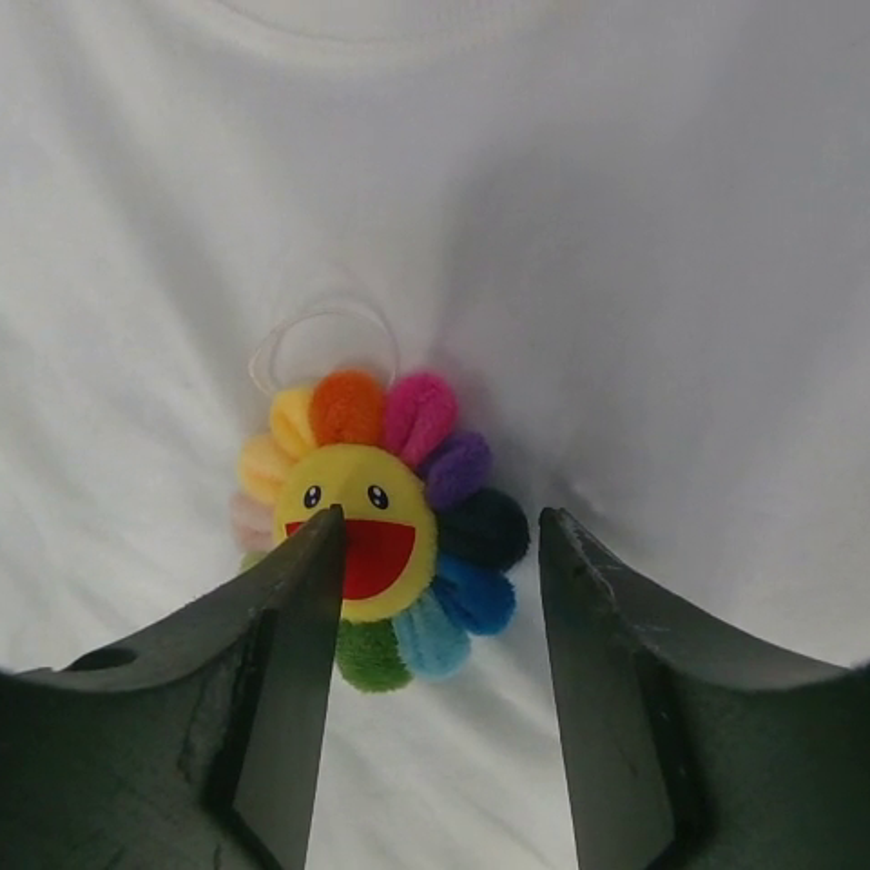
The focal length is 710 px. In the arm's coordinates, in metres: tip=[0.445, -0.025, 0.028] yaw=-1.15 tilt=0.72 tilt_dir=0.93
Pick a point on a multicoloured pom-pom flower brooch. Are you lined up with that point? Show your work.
Multicoloured pom-pom flower brooch: pixel (434, 535)
Spot straight below the gripper: (441, 524)
Gap right in the image ≈ -0.001 m
Gap up in the image ≈ -0.002 m
Image right, in the arm's axes = (cos(yaw), sin(yaw)) = (cos(-1.15), sin(-1.15)) = (0.408, -0.913)
Image up, in the arm's axes = (-sin(yaw), cos(yaw)) = (0.913, 0.408)
Move = gap right × image right + gap up × image up = -0.001 × (0.408, -0.913) + (-0.002) × (0.913, 0.408) = (-0.002, 0.000) m
Goal = tip + move = (0.445, -0.025) + (-0.002, 0.000) = (0.443, -0.025) m
Distance to move = √((-0.002)² + 0.000²) = 0.002 m
Lined up (within 0.02 m)? 0.002 < 0.02, so yes
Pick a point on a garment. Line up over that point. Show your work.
Garment: pixel (700, 245)
Spot straight below the gripper: (441, 524)
Gap right in the image ≈ 0.046 m
Gap up in the image ≈ 0.057 m
Image right, in the arm's axes = (cos(yaw), sin(yaw)) = (cos(-1.15), sin(-1.15)) = (0.408, -0.913)
Image up, in the arm's axes = (-sin(yaw), cos(yaw)) = (0.913, 0.408)
Move = gap right × image right + gap up × image up = 0.046 × (0.408, -0.913) + 0.057 × (0.913, 0.408) = (0.071, -0.019) m
Goal = tip + move = (0.445, -0.025) + (0.071, -0.019) = (0.516, -0.044) m
Distance to move = √(0.071² + (-0.019)²) = 0.073 m
Lined up already (within 0.02 m)? 0.073 ≥ 0.02, so no
